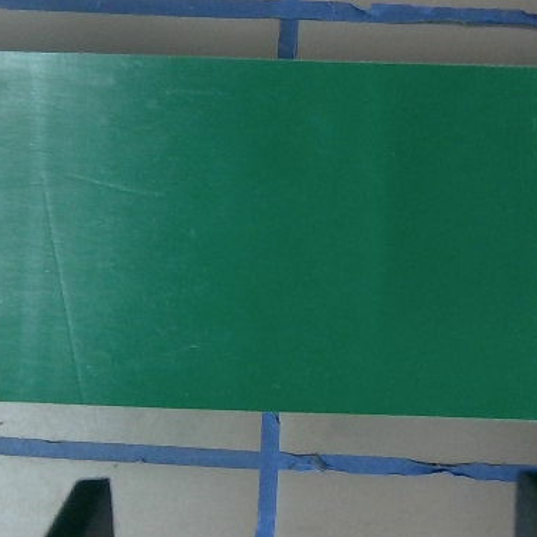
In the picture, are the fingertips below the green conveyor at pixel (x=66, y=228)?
yes

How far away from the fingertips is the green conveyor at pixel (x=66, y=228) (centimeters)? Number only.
17.2

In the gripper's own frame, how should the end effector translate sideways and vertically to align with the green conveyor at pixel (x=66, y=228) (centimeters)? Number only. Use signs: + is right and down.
(-9.6, -5.2)

